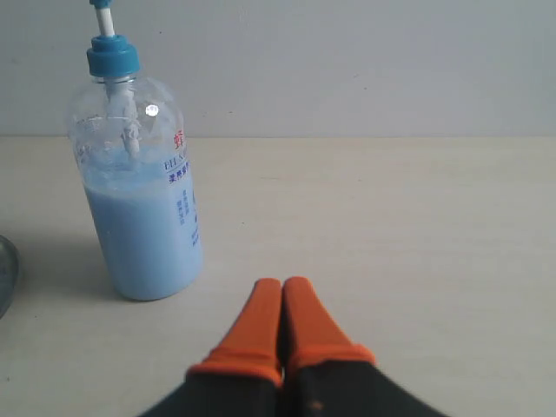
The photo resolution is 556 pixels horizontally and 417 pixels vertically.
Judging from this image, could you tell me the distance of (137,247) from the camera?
352mm

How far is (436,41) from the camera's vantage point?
0.592 meters

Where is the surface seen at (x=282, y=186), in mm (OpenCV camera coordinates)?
(8, -7, 552)

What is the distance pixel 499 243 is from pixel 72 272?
42.8 centimetres

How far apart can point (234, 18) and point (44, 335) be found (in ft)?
1.472

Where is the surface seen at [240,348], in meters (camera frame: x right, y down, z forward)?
(-0.007, 0.030, 0.081)

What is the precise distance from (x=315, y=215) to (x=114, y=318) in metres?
0.236

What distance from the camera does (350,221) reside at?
48.2 cm

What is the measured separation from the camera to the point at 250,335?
8.6 cm

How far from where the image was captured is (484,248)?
43.6 cm

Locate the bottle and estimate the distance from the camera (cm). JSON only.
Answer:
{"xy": [143, 208], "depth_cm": 33.5}

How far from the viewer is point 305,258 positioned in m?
0.428

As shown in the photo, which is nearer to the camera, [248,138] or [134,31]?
[134,31]

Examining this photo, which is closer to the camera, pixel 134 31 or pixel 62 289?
pixel 62 289

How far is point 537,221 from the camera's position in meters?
0.476

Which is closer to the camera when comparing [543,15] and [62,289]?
[62,289]

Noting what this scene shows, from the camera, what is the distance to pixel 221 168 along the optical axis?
1.976 feet

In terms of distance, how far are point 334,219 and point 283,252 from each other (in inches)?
3.26
